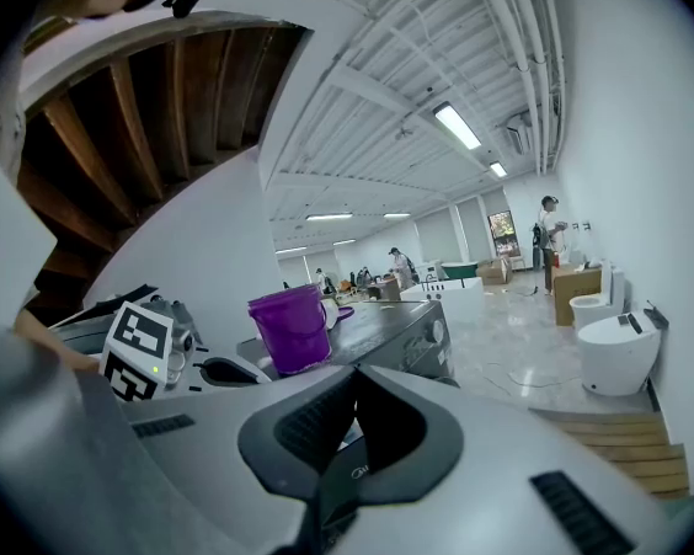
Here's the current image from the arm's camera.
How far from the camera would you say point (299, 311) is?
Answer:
Looks like 359 millimeters.
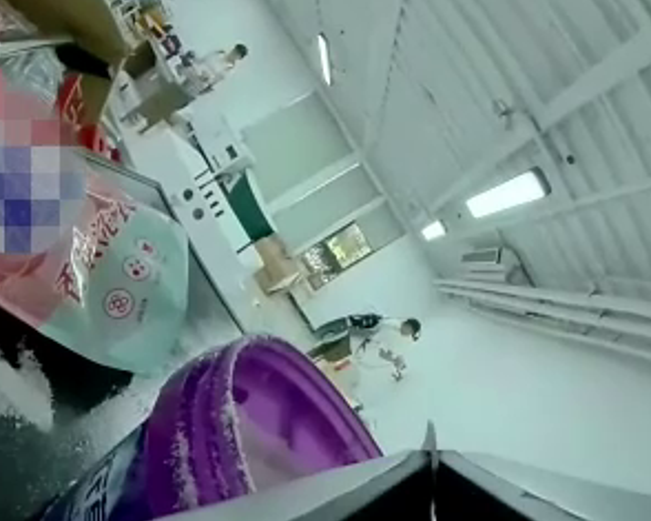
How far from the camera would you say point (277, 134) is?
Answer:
Looks like 5325 millimeters.
